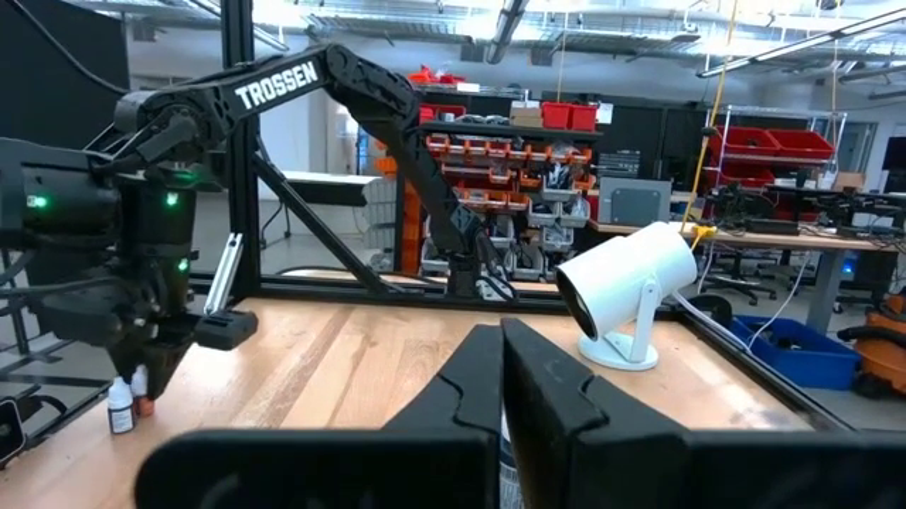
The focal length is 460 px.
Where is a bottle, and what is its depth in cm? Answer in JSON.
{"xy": [121, 414], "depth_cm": 39.8}
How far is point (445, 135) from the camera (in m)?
2.326
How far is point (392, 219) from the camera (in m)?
2.796
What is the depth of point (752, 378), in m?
0.569
